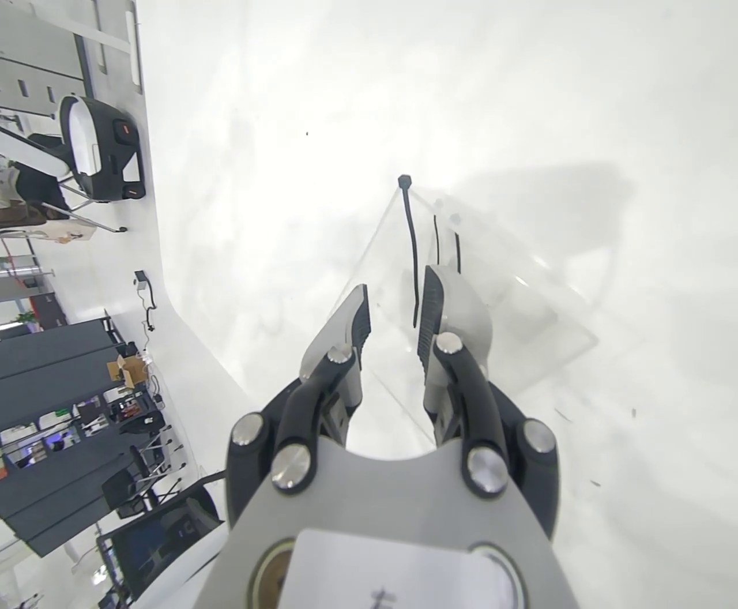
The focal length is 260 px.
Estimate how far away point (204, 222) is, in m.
0.30
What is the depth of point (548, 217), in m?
0.12
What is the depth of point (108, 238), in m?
2.92
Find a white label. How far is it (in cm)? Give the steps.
Pixel: (334, 570)
Edges: (288, 569), (501, 569)
Size in pixels = 501 - 288 = 213 px
Actual size ≈ 3.8 cm
Depth = focal length · actual size / size in pixels = 260 · 3.8 / 213 = 4.6 cm
